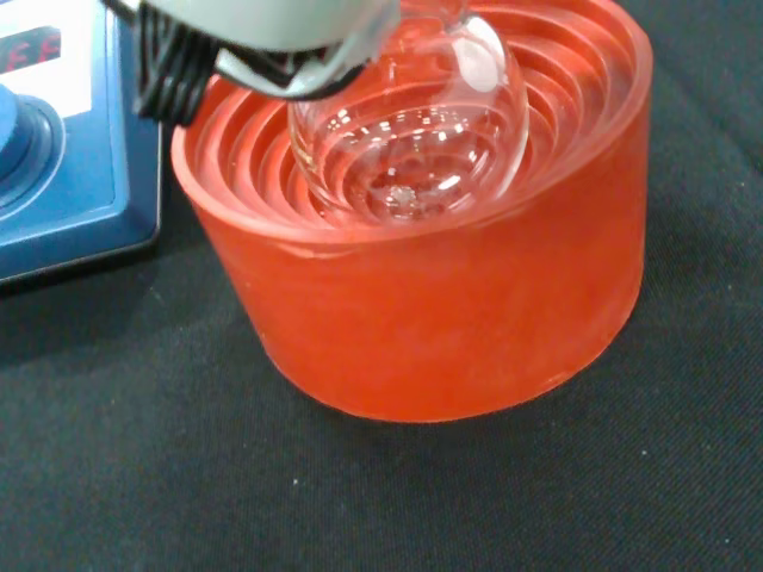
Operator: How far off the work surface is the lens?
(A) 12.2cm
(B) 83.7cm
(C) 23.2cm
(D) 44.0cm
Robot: A
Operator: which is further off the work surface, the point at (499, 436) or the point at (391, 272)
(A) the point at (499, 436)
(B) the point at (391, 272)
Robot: B
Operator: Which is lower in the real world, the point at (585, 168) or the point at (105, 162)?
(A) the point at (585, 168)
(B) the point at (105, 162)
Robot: B
